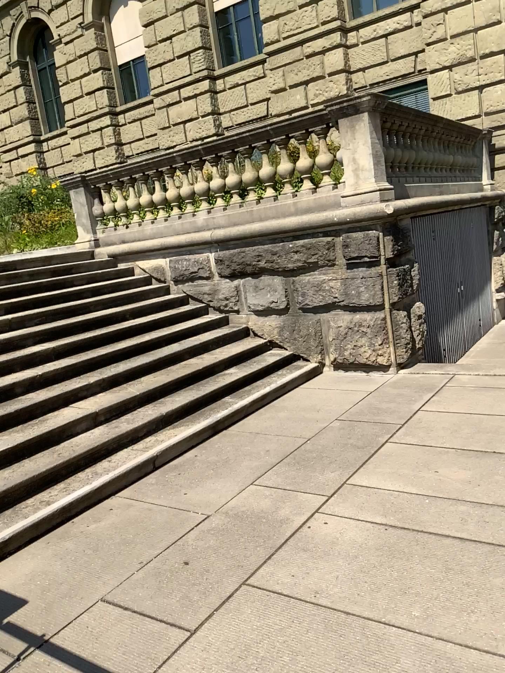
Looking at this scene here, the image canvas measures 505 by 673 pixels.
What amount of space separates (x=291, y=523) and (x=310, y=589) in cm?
63

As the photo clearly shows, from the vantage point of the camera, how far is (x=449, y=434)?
4211 millimetres

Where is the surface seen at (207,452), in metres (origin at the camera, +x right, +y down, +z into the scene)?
(-0.35, 0.99, 4.49)

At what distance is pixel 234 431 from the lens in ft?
16.0

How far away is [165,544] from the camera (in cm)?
312

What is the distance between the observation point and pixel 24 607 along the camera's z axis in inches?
107

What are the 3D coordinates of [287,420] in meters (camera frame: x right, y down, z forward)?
(0.31, 0.81, 4.98)

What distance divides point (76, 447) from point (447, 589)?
287 cm

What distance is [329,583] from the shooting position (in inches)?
101

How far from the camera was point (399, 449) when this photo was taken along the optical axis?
13.2ft

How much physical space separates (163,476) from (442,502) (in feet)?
6.30

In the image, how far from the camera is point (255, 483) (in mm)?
3756

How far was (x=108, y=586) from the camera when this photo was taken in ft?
9.18

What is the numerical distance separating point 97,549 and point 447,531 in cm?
191

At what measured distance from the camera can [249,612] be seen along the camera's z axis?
244cm

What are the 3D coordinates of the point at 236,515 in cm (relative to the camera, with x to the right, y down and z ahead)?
(-9, 111, 335)
